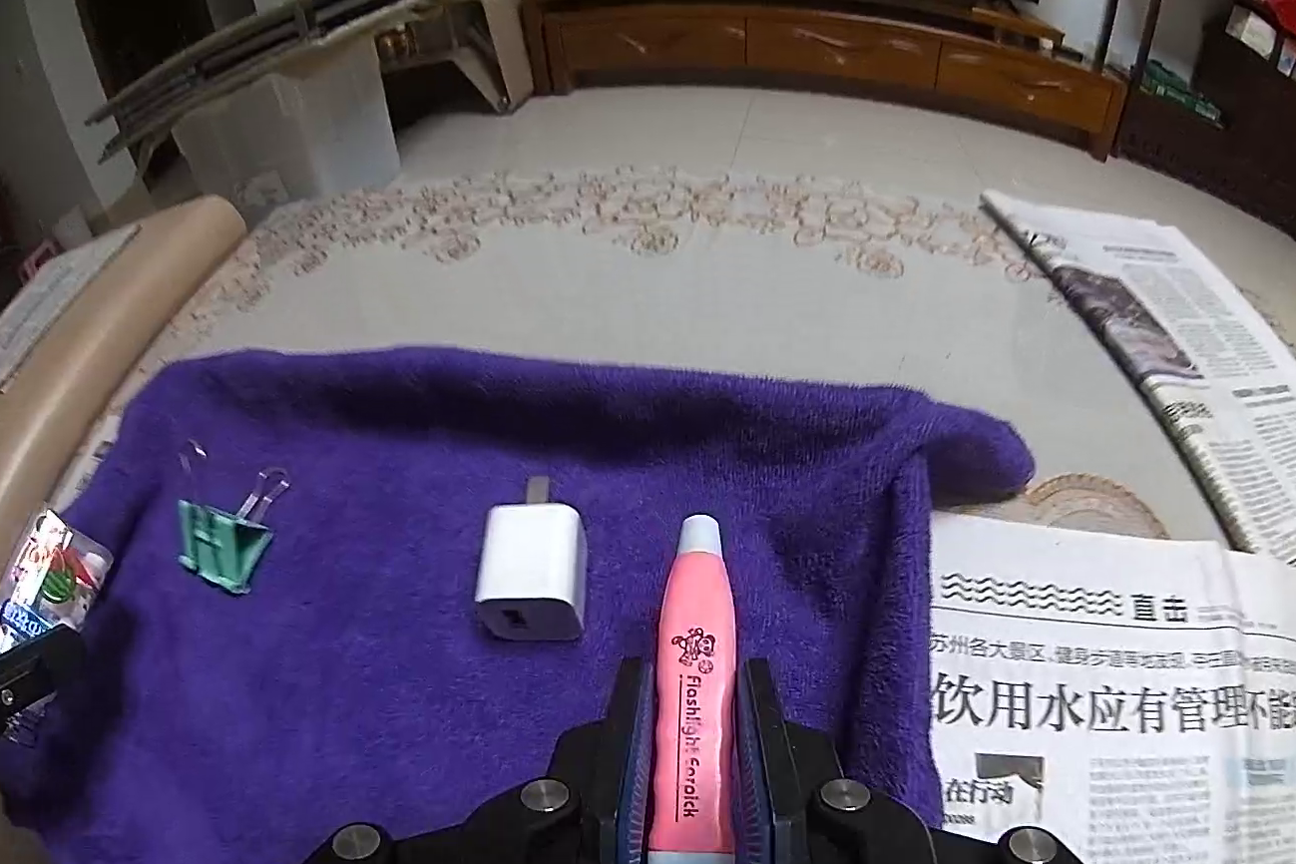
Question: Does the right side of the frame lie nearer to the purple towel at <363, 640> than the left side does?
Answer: No.

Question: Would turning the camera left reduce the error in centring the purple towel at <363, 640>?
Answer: Yes.

